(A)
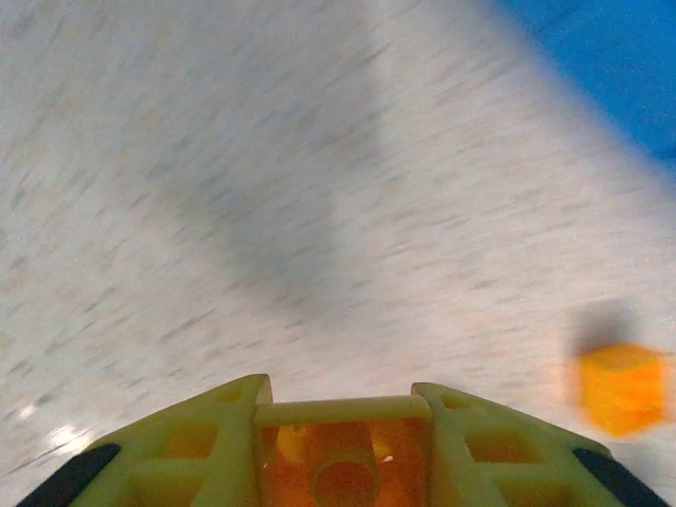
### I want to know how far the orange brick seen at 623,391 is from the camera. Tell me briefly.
Somewhere near 6.9 inches.

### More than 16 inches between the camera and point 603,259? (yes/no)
no

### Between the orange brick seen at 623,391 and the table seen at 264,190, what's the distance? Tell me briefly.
About 6.7 inches apart.

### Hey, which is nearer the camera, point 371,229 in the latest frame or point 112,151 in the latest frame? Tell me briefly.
That would be point 112,151 in the latest frame.

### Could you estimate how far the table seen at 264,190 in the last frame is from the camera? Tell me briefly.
Somewhere near 5.6 inches.

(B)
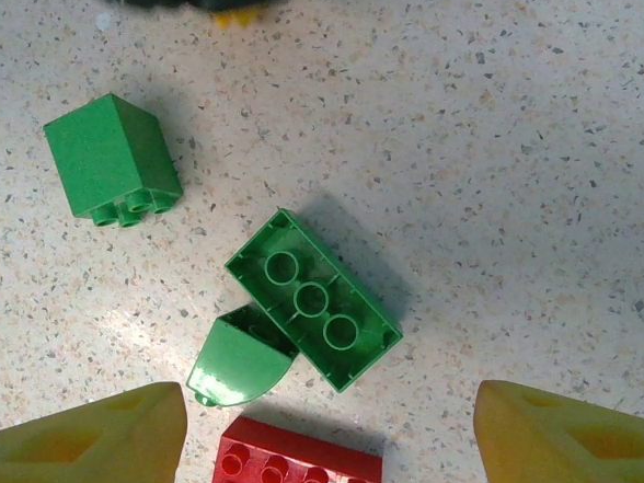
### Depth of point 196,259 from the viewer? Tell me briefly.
Maybe 7.4 inches.

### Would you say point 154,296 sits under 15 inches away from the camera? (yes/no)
yes

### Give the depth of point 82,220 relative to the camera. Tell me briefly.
7.7 inches from the camera.

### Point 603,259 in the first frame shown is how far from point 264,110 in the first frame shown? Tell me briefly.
Somewhere around 6.4 inches.

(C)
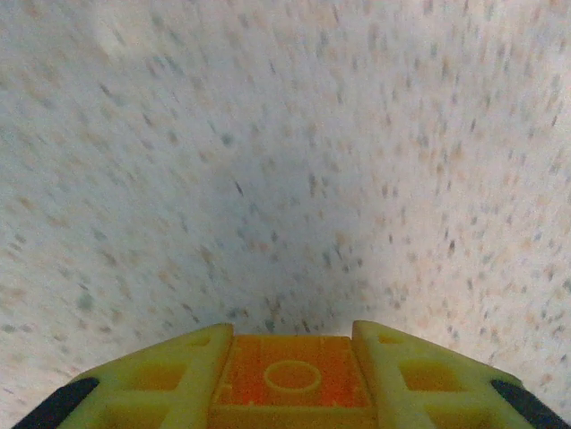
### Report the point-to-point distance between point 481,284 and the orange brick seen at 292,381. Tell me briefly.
My estimate is 2.8 inches.

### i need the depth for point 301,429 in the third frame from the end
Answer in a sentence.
The camera is 2.9 inches from point 301,429 in the third frame from the end.

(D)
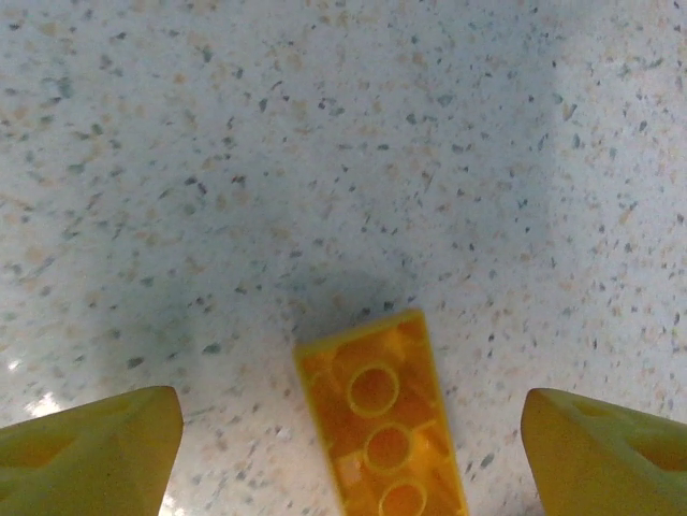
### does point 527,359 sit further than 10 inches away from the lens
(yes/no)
no

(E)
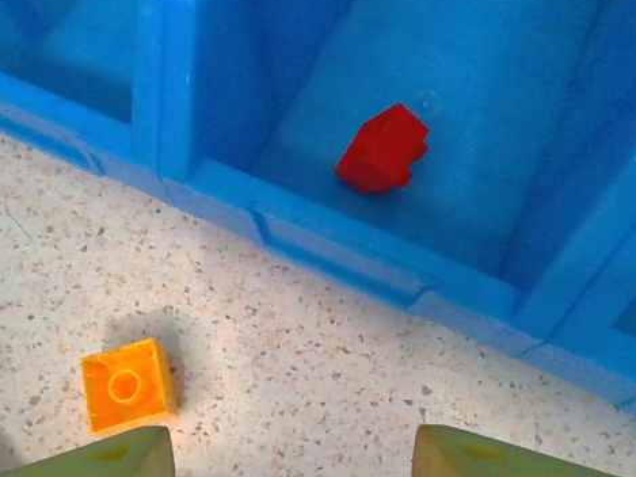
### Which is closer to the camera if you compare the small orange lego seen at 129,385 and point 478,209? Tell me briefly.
Looks like the small orange lego seen at 129,385.

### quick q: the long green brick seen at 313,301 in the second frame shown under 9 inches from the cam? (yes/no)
yes

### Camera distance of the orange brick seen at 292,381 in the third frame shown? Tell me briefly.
Its depth is about 3.2 inches.

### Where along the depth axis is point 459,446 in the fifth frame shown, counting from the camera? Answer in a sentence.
Point 459,446 in the fifth frame shown sits about 3.2 inches away.

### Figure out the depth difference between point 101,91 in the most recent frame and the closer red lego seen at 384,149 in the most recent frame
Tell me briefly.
That's about 2.1 inches.

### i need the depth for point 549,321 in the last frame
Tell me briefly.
Roughly 6.9 inches.

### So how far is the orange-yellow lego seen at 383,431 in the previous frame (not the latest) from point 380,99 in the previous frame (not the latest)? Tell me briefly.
Around 3.4 inches.

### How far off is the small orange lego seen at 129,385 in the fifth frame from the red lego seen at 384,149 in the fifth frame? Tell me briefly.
They're about 5.7 inches apart.

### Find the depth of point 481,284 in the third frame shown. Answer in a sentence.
The camera is 4.4 inches from point 481,284 in the third frame shown.

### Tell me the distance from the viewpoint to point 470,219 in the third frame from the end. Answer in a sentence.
Point 470,219 in the third frame from the end sits about 4.3 inches away.

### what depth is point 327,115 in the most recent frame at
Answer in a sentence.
The camera is 10.9 inches from point 327,115 in the most recent frame.

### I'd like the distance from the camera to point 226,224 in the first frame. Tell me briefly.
Maybe 5.5 inches.

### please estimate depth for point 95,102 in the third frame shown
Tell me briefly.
Its depth is about 3.8 inches.

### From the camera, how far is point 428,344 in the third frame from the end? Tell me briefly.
I'd estimate 3.0 inches.

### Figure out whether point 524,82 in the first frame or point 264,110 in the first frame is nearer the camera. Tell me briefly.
Point 264,110 in the first frame is in front.

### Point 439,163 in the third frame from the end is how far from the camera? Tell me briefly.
It's 4.2 inches away.

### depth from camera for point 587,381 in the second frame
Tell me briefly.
About 6.3 inches.

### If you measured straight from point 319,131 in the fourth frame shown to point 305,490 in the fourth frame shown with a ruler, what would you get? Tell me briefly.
Roughly 4.0 inches in a straight line.

